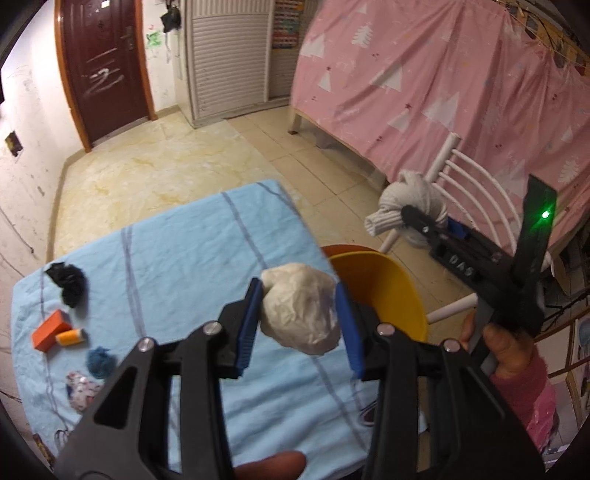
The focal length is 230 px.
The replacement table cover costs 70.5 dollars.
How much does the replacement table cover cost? The replacement table cover costs 70.5 dollars.
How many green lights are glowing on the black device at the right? Just one
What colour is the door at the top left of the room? The door is dark reddish brown.
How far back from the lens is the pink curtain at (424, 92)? 895 millimetres.
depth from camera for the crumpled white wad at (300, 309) 103 millimetres.
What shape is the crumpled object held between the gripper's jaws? It is roughly round, like a lumpy ball.
